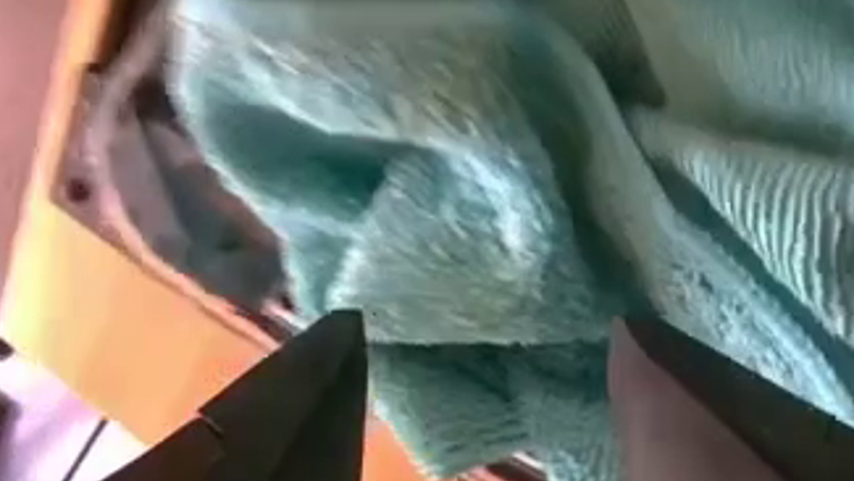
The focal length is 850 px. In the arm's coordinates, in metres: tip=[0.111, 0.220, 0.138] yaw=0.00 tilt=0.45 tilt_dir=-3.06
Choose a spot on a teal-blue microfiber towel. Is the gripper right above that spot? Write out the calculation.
Teal-blue microfiber towel: pixel (600, 19)
Spot straight below the gripper: (624, 190)
Offset right in the image: about -0.014 m
Offset up in the image: about 0.028 m
Image right, in the arm's axes = (cos(yaw), sin(yaw)) = (cos(0.00), sin(0.00)) = (1.000, 0.000)
Image up, in the arm's axes = (-sin(yaw), cos(yaw)) = (0.000, 1.000)
Move = offset right * image right + offset up * image up = -0.014 * (1.000, 0.000) + 0.028 * (0.000, 1.000) = (-0.014, 0.028) m
New position = tip + move = (0.111, 0.220) + (-0.014, 0.028) = (0.097, 0.248) m
Length of the move = sqrt((-0.014)^2 + 0.028^2) = 0.031 m
Lined up (within 0.02 m)? 0.031 >= 0.02, so no
